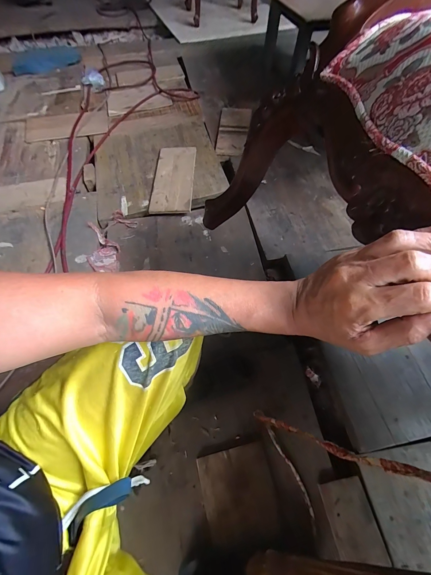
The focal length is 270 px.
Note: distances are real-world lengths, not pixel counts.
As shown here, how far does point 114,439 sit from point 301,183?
46.94 inches

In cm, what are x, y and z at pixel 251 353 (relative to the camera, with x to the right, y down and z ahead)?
(10.6, 19.2, 77.9)

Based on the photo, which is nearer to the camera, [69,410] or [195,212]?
[69,410]

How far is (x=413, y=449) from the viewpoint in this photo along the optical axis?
0.673 m

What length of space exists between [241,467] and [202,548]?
0.172m

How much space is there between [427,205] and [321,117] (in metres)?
0.250

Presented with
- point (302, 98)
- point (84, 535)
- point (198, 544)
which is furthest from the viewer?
point (198, 544)

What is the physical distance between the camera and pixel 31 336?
8.89 inches

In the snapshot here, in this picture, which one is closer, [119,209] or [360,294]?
[360,294]

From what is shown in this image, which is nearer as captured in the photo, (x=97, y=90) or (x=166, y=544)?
(x=166, y=544)

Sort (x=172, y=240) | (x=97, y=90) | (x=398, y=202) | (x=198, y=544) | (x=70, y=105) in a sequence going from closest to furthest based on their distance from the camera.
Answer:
(x=398, y=202)
(x=198, y=544)
(x=172, y=240)
(x=70, y=105)
(x=97, y=90)

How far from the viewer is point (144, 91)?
5.524 ft

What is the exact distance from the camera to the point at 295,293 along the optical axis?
0.927 feet

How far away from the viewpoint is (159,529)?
0.612 m

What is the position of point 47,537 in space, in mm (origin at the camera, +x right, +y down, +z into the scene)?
(-183, 273, 292)

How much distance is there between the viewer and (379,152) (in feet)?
0.879

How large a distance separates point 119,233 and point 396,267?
3.376 ft

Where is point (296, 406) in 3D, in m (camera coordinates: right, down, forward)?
(0.214, 0.312, 0.704)

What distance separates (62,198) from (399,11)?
3.957 ft

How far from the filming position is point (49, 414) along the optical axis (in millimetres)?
330

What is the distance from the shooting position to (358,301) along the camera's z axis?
208mm

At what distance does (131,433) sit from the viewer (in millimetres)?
352

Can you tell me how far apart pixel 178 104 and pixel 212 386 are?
5.104 ft
